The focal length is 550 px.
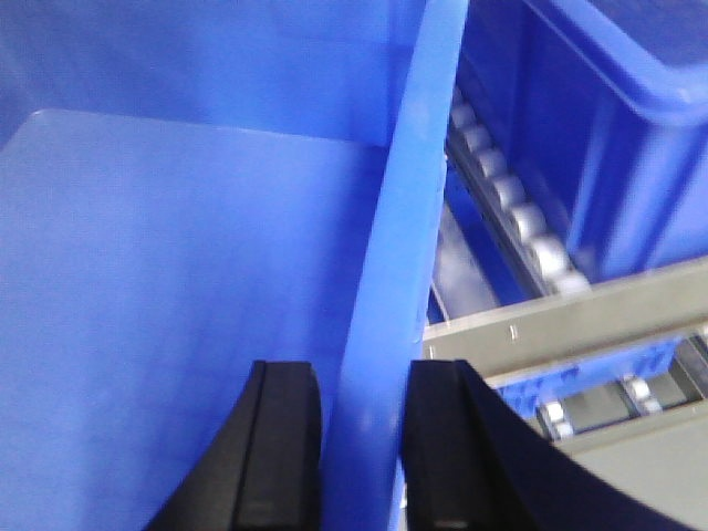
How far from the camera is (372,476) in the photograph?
107 millimetres

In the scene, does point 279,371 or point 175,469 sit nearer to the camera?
point 279,371

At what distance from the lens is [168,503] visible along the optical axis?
0.244ft

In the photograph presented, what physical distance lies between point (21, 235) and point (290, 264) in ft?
0.554

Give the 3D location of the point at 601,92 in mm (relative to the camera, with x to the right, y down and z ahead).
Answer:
(129, -82, 287)

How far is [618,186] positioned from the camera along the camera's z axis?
0.313 metres

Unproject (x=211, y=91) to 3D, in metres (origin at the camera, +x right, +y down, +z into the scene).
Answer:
(-0.094, -0.105, 0.364)

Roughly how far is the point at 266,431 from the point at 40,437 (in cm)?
24.0

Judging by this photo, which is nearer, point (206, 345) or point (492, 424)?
point (492, 424)

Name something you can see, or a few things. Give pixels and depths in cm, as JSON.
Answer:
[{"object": "grey steel frame rail", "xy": [575, 315], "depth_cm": 38.5}, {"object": "blue bin", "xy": [167, 278], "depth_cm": 32.5}, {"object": "white roller track", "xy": [509, 199], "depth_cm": 44.8}, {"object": "darker blue plastic crate", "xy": [620, 123], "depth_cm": 28.6}]

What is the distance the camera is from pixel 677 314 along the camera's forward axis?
1.319 feet

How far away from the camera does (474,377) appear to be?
10.6 cm

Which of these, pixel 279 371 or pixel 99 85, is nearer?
pixel 279 371

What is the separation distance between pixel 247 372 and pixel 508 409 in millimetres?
217

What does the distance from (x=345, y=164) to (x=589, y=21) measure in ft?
0.535

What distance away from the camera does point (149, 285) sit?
323mm

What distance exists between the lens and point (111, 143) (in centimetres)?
38.5

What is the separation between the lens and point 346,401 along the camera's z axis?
0.375ft
